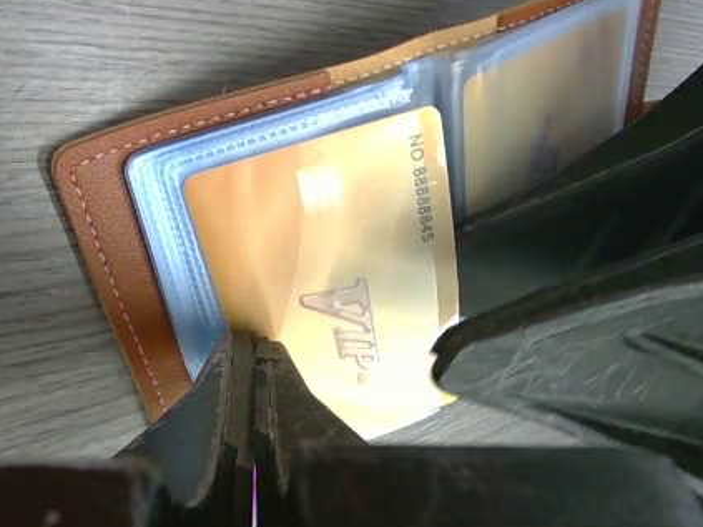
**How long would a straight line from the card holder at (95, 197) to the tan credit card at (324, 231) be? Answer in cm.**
I'd say 4.9 centimeters.

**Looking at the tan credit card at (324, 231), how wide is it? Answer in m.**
Close to 0.054 meters.

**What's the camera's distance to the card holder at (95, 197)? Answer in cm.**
12.5 centimeters or so.

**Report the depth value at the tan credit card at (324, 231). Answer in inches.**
Its depth is about 5.6 inches.

